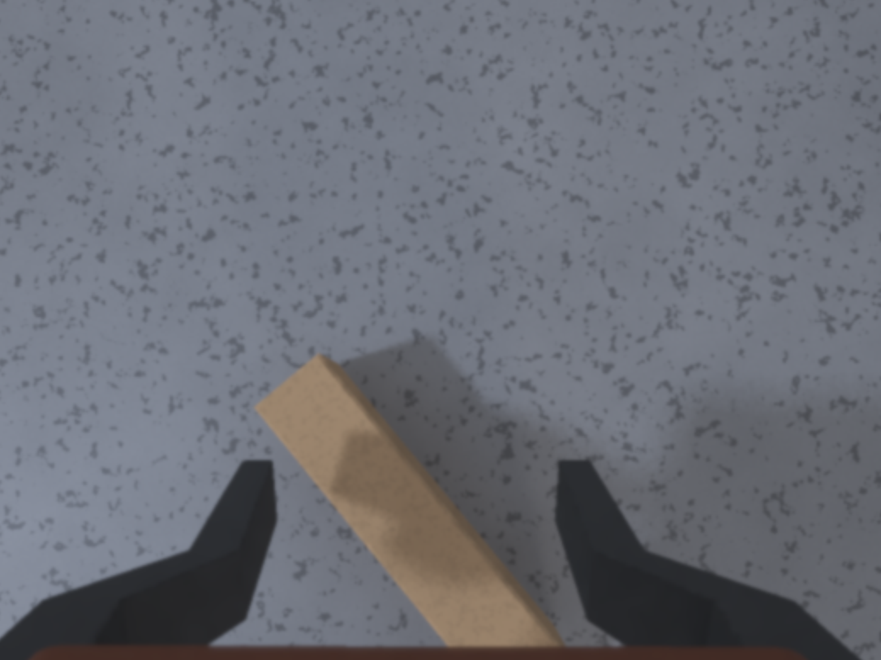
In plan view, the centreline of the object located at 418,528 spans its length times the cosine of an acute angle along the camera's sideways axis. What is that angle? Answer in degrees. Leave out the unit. 50
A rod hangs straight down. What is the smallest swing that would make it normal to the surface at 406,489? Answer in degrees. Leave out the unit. 0
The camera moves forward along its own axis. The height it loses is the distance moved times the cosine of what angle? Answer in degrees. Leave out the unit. 6
